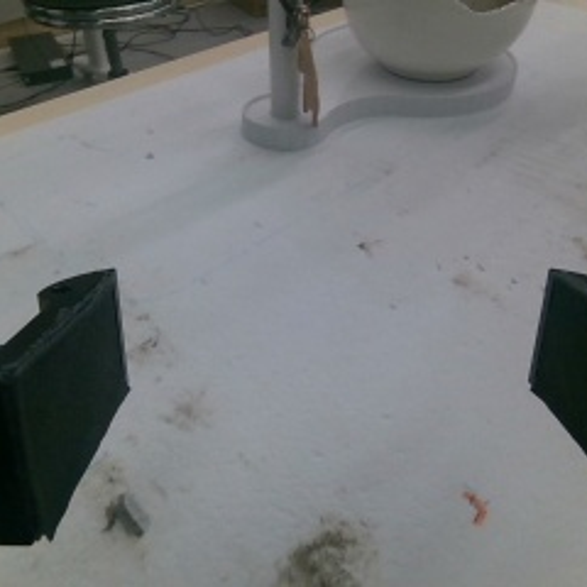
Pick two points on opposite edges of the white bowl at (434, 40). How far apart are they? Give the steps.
Real span ~ 10.7 cm
Edge pixels: (358, 40), (514, 40)
Apparent span = 514 - 358 = 156 px
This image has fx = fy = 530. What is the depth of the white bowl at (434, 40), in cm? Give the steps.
Distance = focal length * real span / apparent span = 530 * 10.7 / 156 = 36.4 cm
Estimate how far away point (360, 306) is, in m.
0.239
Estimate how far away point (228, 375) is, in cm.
21.0
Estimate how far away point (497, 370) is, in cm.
21.3
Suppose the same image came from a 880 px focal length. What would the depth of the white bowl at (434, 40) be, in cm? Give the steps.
Distance = focal length * real span / apparent span = 880 * 10.7 / 156 = 60.4 cm
